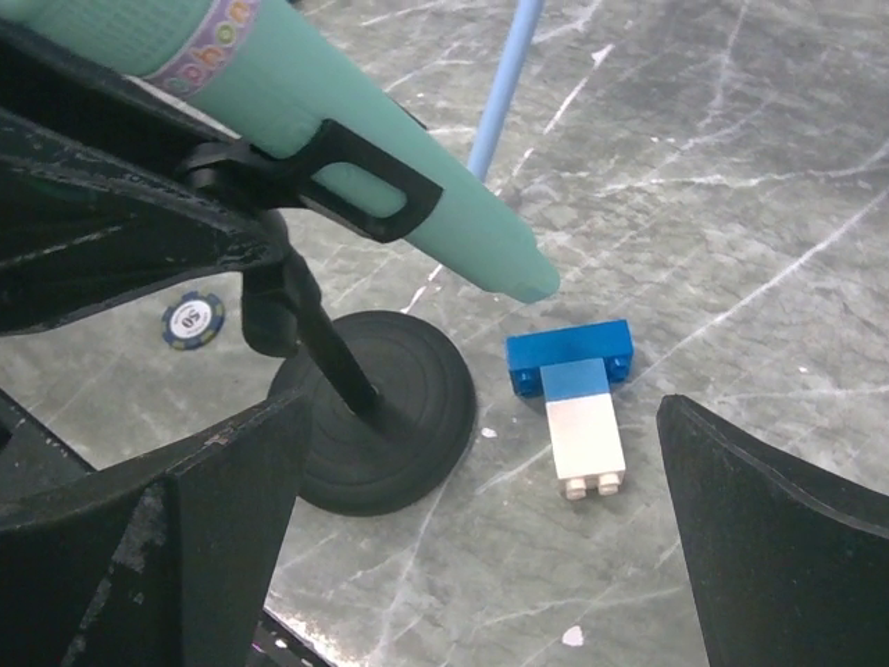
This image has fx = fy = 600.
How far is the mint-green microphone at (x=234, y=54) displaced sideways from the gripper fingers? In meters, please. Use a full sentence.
Taken left-right from the claw, the mint-green microphone at (x=234, y=54) is located 0.054 meters to the left.

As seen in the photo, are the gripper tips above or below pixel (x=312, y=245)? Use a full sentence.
In the photo, the gripper tips are below pixel (x=312, y=245).

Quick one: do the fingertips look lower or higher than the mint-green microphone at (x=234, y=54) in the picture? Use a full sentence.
In the picture, the fingertips appear lower than the mint-green microphone at (x=234, y=54).

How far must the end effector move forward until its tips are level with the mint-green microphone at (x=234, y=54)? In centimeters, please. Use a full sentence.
Moving straight along its axis, the tool tip reaches the level of the mint-green microphone at (x=234, y=54) after 4.9 centimeters.

